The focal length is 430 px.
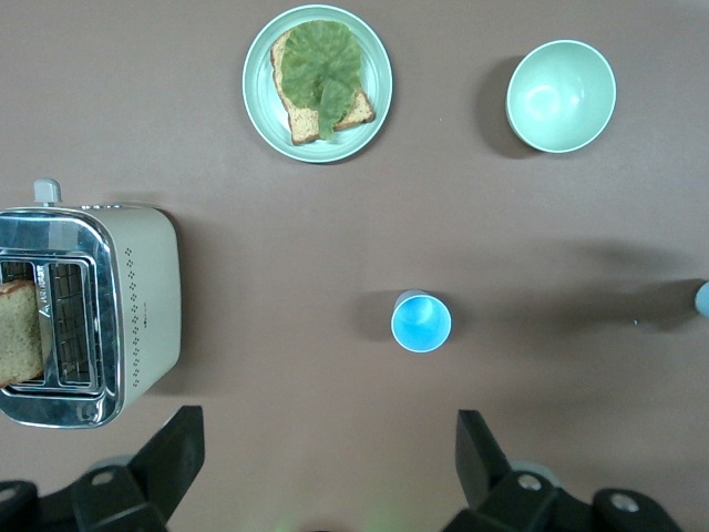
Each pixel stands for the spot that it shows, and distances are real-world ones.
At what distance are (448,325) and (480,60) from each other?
36.1 cm

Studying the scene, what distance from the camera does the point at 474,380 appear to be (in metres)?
0.66

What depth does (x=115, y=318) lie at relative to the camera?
1.524 feet

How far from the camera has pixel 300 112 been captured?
0.57 metres

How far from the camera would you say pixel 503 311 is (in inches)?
25.11

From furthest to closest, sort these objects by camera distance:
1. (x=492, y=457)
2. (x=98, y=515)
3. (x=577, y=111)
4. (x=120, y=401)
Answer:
(x=577, y=111) → (x=120, y=401) → (x=492, y=457) → (x=98, y=515)

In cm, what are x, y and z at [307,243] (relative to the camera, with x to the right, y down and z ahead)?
(-7.3, -4.0, 62.5)

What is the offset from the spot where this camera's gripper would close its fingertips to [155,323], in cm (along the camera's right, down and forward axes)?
(-24.8, 0.5, 38.2)

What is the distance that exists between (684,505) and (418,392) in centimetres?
47.1

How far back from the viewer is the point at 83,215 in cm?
45.3

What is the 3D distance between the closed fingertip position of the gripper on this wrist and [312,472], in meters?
0.59

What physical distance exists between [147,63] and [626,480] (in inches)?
37.59

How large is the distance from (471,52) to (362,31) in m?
0.15

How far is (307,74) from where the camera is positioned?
0.56 meters

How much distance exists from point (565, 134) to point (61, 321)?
66.2 cm

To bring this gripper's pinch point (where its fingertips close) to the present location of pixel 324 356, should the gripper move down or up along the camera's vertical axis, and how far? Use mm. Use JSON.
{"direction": "down", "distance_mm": 68}

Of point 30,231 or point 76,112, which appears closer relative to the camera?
point 30,231

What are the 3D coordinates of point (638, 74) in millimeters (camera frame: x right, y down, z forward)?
(382, -267, 579)

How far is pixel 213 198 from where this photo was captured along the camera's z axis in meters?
0.62

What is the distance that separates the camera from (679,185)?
602 millimetres

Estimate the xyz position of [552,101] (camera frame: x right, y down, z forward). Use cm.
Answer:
(26.2, -22.8, 57.4)

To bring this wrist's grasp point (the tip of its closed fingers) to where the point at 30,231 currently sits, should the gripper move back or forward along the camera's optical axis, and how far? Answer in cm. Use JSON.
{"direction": "forward", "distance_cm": 28.8}

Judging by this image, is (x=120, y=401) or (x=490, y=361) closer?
(x=120, y=401)

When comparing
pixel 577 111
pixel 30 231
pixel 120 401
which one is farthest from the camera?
pixel 577 111

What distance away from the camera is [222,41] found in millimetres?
581

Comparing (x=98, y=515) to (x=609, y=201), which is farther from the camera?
(x=609, y=201)

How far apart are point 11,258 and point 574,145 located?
0.67 metres
